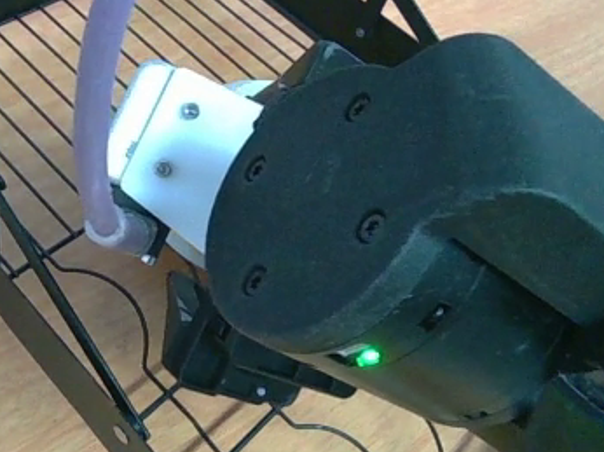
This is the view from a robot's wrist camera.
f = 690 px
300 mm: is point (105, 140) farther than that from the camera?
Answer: no
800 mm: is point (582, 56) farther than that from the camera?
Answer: no
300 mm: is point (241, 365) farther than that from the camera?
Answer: no
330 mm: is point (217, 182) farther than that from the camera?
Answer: no
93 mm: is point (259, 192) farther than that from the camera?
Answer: yes
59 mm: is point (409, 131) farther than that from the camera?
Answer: yes
